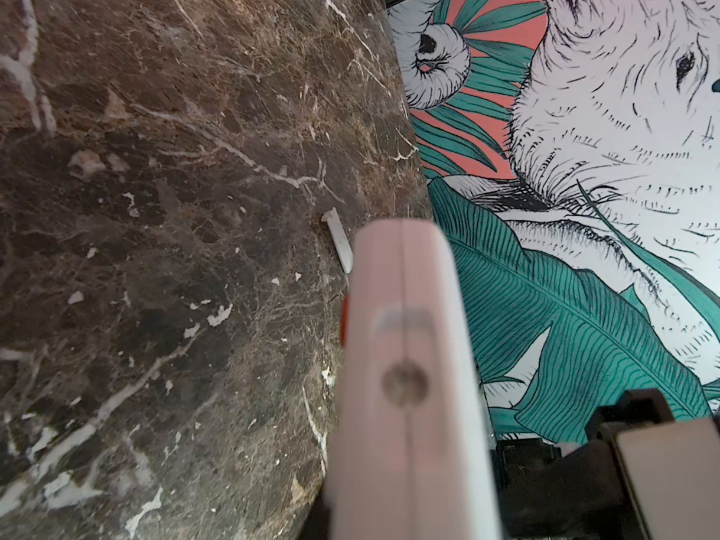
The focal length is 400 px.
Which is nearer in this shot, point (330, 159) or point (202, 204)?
point (202, 204)

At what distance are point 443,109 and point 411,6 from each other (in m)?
0.215

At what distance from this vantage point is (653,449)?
8.9 cm

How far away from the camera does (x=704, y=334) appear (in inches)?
25.43

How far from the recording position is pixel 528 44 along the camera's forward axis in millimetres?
696

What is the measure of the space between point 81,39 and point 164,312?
135mm

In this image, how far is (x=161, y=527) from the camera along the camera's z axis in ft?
0.680

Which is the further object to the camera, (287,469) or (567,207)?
(567,207)

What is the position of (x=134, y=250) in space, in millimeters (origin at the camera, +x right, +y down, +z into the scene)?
(-112, -10, 214)

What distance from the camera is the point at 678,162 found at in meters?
0.620

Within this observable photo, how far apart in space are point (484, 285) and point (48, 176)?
0.726 metres

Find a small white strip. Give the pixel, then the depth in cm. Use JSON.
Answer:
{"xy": [337, 242], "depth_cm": 38.4}

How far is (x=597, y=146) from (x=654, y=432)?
2.394 ft

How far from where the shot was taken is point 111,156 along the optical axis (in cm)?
21.0

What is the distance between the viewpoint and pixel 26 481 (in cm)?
16.6

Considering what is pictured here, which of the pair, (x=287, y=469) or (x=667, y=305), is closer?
(x=287, y=469)

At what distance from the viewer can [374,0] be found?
2.176 feet

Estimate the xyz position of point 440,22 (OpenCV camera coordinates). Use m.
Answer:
(0.166, -0.474, 0.759)
